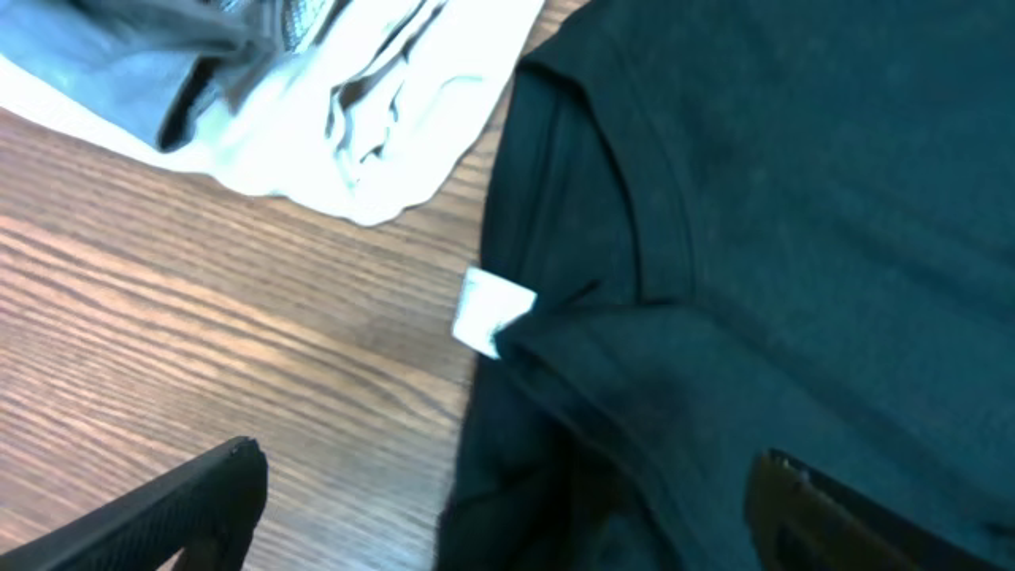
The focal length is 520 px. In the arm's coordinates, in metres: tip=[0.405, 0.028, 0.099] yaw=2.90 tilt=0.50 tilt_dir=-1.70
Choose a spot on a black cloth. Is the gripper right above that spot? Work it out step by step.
Black cloth: pixel (749, 222)
Going straight down, the gripper lands at: (521, 392)
Gap right in the picture ~ 0.085 m
Gap up in the picture ~ 0.063 m
Picture right, in the arm's axes = (cos(yaw), sin(yaw)) = (cos(2.90), sin(2.90)) = (-0.971, 0.239)
Picture up, in the arm's axes = (-sin(yaw), cos(yaw)) = (-0.239, -0.971)
Move = gap right * picture right + gap up * picture up = 0.085 * (-0.971, 0.239) + 0.063 * (-0.239, -0.971) = (-0.098, -0.041) m
New position = tip + move = (0.405, 0.028) + (-0.098, -0.041) = (0.307, -0.013) m
Distance to move = sqrt((-0.098)**2 + (-0.041)**2) = 0.106 m
Lined up (within 0.02 m)? 0.106 >= 0.02, so no
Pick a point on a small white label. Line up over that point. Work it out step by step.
Small white label: pixel (495, 302)
Going straight down, the gripper lands at: (521, 392)
Gap right in the picture ~ -0.010 m
Gap up in the picture ~ 0.032 m
Picture right, in the arm's axes = (cos(yaw), sin(yaw)) = (cos(2.90), sin(2.90)) = (-0.971, 0.239)
Picture up, in the arm's axes = (-sin(yaw), cos(yaw)) = (-0.239, -0.971)
Move = gap right * picture right + gap up * picture up = -0.010 * (-0.971, 0.239) + 0.032 * (-0.239, -0.971) = (0.002, -0.033) m
New position = tip + move = (0.405, 0.028) + (0.002, -0.033) = (0.407, -0.005) m
Distance to move = sqrt(0.002**2 + (-0.033)**2) = 0.033 m
Lined up before the move (within 0.02 m)? 0.033 >= 0.02, so no
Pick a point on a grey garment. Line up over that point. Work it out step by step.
Grey garment: pixel (132, 54)
Going straight down, the gripper lands at: (521, 392)
Gap right in the picture ~ -0.095 m
Gap up in the picture ~ 0.091 m
Picture right, in the arm's axes = (cos(yaw), sin(yaw)) = (cos(2.90), sin(2.90)) = (-0.971, 0.239)
Picture up, in the arm's axes = (-sin(yaw), cos(yaw)) = (-0.239, -0.971)
Move = gap right * picture right + gap up * picture up = -0.095 * (-0.971, 0.239) + 0.091 * (-0.239, -0.971) = (0.070, -0.111) m
New position = tip + move = (0.405, 0.028) + (0.070, -0.111) = (0.475, -0.083) m
Distance to move = sqrt(0.070**2 + (-0.111)**2) = 0.131 m
Lined up before the move (within 0.02 m)? 0.131 >= 0.02, so no
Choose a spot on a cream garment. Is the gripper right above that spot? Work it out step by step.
Cream garment: pixel (360, 159)
Going straight down, the gripper lands at: (521, 392)
Gap right in the picture ~ -0.057 m
Gap up in the picture ~ 0.081 m
Picture right, in the arm's axes = (cos(yaw), sin(yaw)) = (cos(2.90), sin(2.90)) = (-0.971, 0.239)
Picture up, in the arm's axes = (-sin(yaw), cos(yaw)) = (-0.239, -0.971)
Move = gap right * picture right + gap up * picture up = -0.057 * (-0.971, 0.239) + 0.081 * (-0.239, -0.971) = (0.036, -0.092) m
New position = tip + move = (0.405, 0.028) + (0.036, -0.092) = (0.441, -0.064) m
Distance to move = sqrt(0.036**2 + (-0.092)**2) = 0.099 m
Lined up (within 0.02 m)? 0.099 >= 0.02, so no
